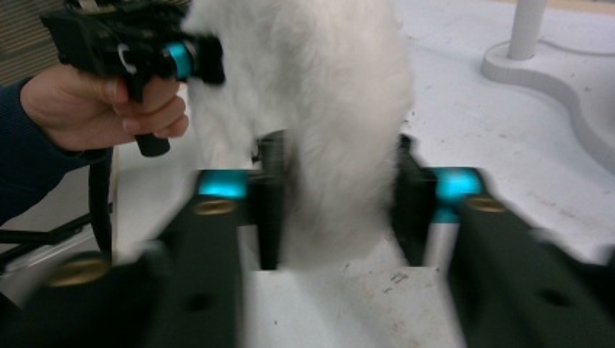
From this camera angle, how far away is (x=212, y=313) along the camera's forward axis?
0.04 m

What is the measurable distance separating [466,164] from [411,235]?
158 mm

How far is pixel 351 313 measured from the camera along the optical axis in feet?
0.55

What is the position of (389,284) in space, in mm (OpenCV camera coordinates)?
(45, 61, 173)

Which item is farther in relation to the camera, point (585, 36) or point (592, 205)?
point (585, 36)

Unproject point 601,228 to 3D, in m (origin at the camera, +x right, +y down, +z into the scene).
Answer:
(0.155, 0.029, 0.165)

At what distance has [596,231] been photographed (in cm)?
16.5

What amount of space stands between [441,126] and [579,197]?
103 millimetres

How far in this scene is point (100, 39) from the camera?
0.17 m

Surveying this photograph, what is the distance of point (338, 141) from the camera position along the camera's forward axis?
97 millimetres

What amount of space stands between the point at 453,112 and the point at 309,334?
20.9 cm

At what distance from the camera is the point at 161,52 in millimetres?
175

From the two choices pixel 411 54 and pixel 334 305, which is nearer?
pixel 334 305

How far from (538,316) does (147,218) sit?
0.29 metres

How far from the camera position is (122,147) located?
38.7 cm

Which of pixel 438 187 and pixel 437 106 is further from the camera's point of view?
pixel 437 106

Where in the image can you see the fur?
(319,109)

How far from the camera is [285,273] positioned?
0.645 feet
